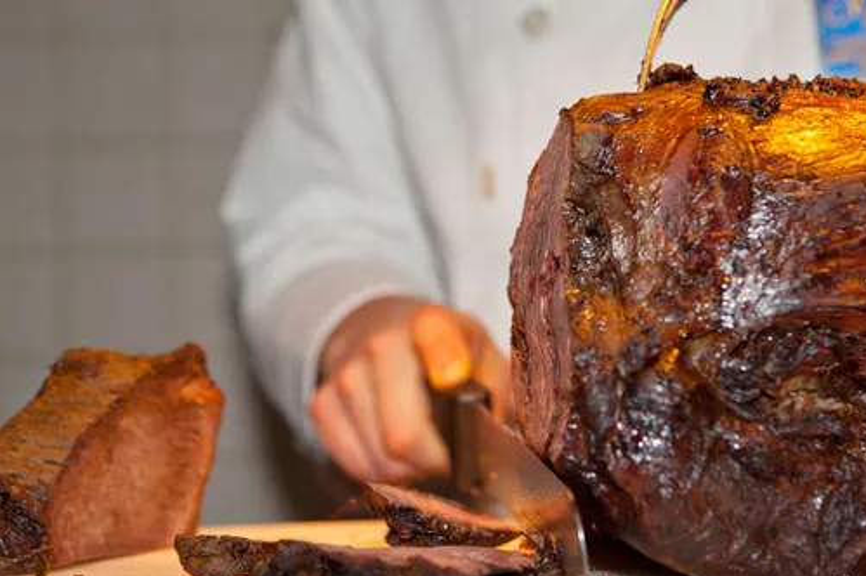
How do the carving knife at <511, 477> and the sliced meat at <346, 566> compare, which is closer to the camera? sliced meat
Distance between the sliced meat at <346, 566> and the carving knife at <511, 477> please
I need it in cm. 15.6
